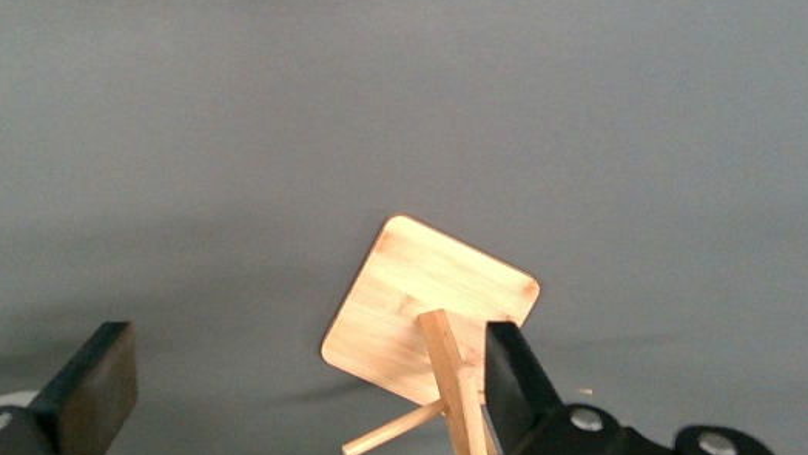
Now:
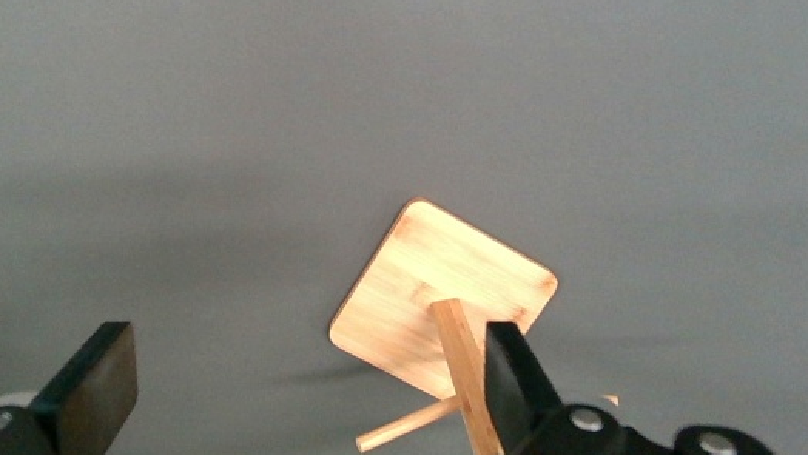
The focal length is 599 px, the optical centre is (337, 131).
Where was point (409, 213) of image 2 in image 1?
[389, 228]
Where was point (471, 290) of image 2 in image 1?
[455, 300]
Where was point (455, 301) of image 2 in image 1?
[440, 312]
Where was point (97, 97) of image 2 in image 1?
[87, 137]
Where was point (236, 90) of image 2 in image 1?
[216, 121]
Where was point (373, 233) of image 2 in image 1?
[357, 250]
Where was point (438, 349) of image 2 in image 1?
[426, 360]
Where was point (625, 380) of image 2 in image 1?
[616, 381]
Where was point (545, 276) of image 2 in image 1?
[526, 282]
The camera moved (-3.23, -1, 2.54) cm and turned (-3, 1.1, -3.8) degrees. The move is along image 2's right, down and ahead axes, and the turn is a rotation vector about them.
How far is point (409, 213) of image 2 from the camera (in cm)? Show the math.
In image 1: (389, 228)
Lens distortion: small
Corrected for the turn = (389, 228) rotated by (3, -1.1, 3.8) degrees = (372, 199)
Shift in x = 372 - 409 = -37 px
Pixels from centre = 372 - 337 = 35 px
Depth = (focal length * move right - pixels from centre * move ahead) / shift = (599 * (-3.23) - 35 * 2.54) / (-37) = (-1934.77 - 88.9) / (-37) = -2023.67 / (-37) = 54.7 cm
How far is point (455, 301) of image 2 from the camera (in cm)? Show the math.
In image 1: (440, 312)
Lens distortion: small
Corrected for the turn = (440, 312) rotated by (3, -1.1, 3.8) degrees = (416, 284)
Shift in x = 416 - 455 = -39 px
Pixels from centre = 416 - 337 = 79 px
Depth = (focal length * move right - pixels from centre * move ahead) / shift = (599 * (-3.23) - 79 * 2.54) / (-39) = (-1934.77 - 200.66) / (-39) = -2135.43 / (-39) = 54.8 cm
